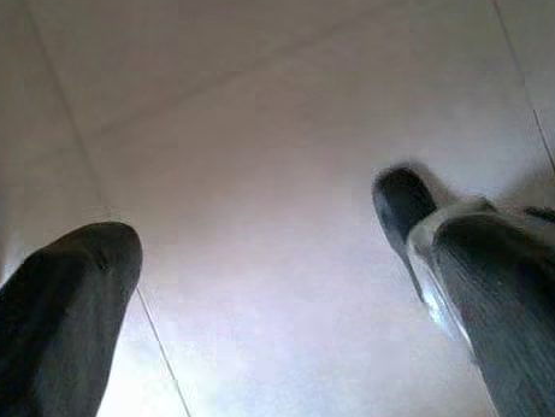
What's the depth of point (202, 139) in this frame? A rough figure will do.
59 centimeters or so.
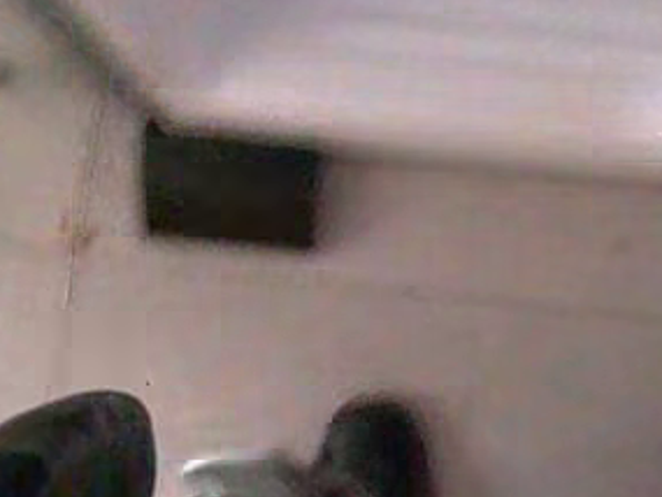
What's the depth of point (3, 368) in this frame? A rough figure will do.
57 centimeters or so.
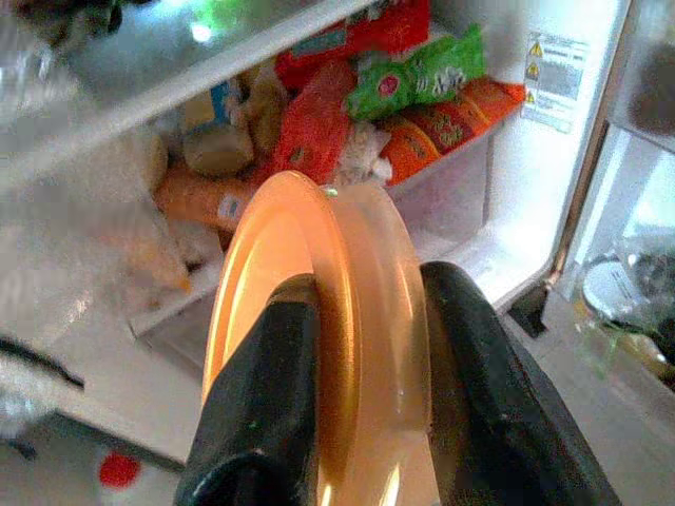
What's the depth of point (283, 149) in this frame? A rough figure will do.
41 centimeters or so.
